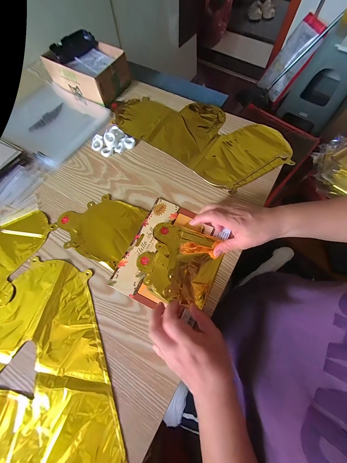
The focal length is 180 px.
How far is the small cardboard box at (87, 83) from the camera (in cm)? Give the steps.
Opposite edges: (47, 71), (130, 71)
Real size ≈ 22.3 cm
Apparent size = 130 − 47 = 83 px
Distance from the camera = focal length × real size ÷ apparent size = 180 × 22.3 ÷ 83 = 48.4 cm
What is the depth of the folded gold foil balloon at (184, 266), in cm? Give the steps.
Opposite edges: (139, 255), (212, 284)
Real size ≈ 13.8 cm
Apparent size = √((212 − 139)² + (284 − 255)²) = 79 px
Distance from the camera = focal length × real size ÷ apparent size = 180 × 13.8 ÷ 79 = 31.4 cm
